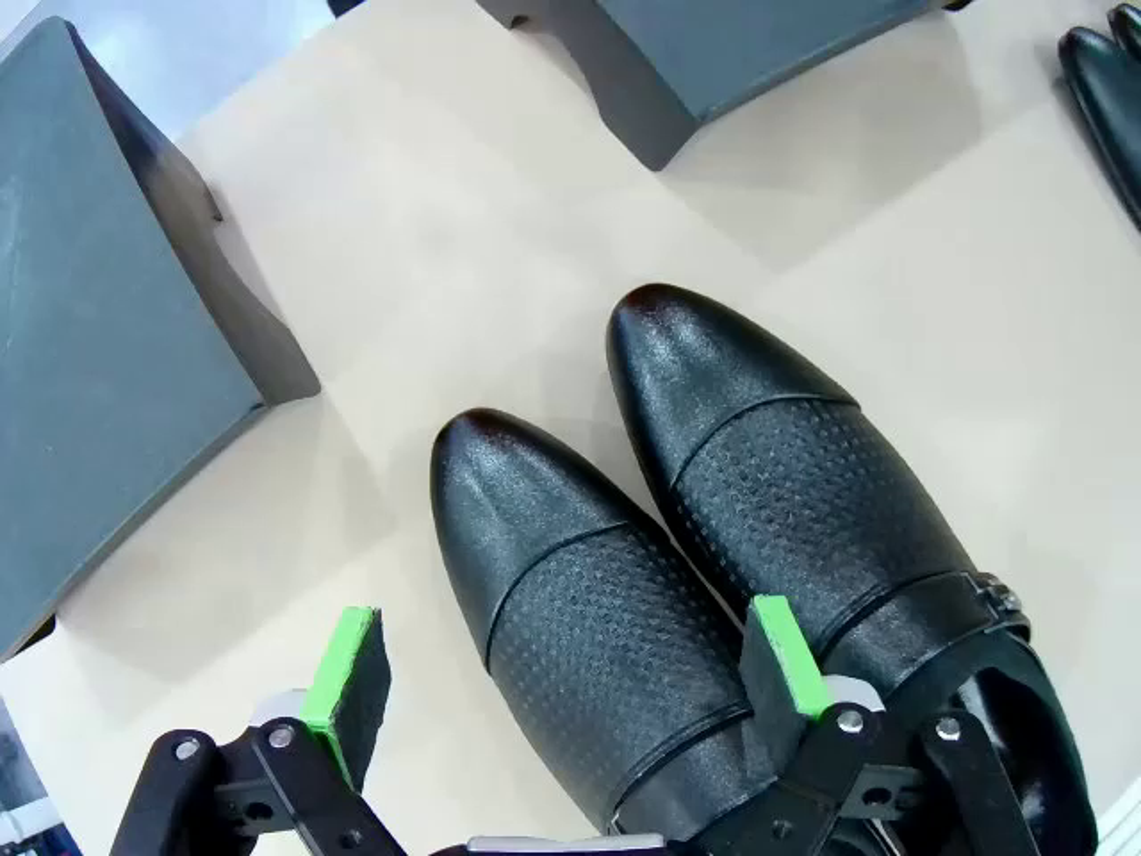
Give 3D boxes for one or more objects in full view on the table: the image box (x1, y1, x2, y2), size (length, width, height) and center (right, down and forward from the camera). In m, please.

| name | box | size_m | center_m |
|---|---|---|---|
| black leather shoe | [431, 410, 774, 840] | [0.141, 0.075, 0.087] | [-0.001, 0.055, 0.203] |

